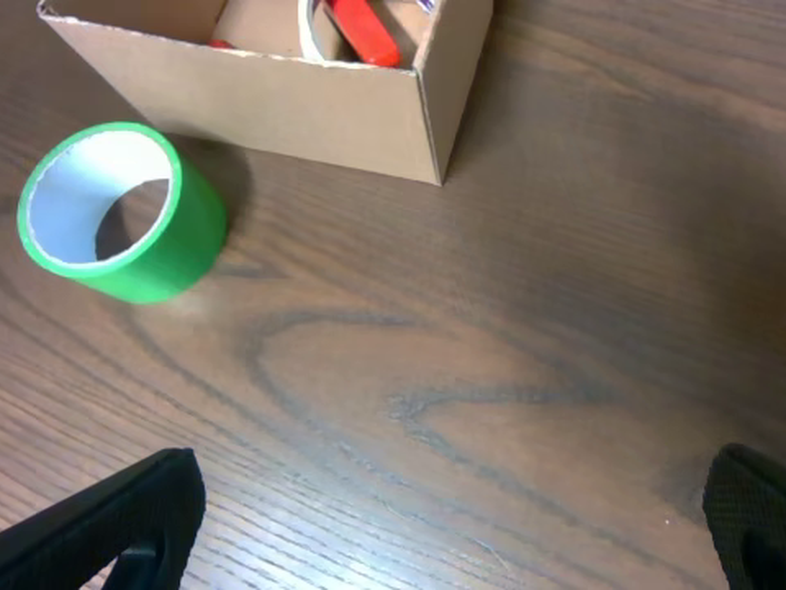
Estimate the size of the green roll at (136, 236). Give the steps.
Physical size ≈ 10.0 cm
Endpoints: (51, 151), (188, 288)
Apparent size = √((188 − 51)² + (288 − 151)²) = 194 px
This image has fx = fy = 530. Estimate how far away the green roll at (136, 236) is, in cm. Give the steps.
Distance = focal length × physical size / apparent size = 530 × 10.0 / 194 = 27.3 cm
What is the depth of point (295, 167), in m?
0.33
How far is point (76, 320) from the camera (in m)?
0.31
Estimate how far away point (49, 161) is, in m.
0.28
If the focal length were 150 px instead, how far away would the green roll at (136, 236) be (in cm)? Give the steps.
Distance = focal length × physical size / apparent size = 150 × 10.0 / 194 = 7.7 cm
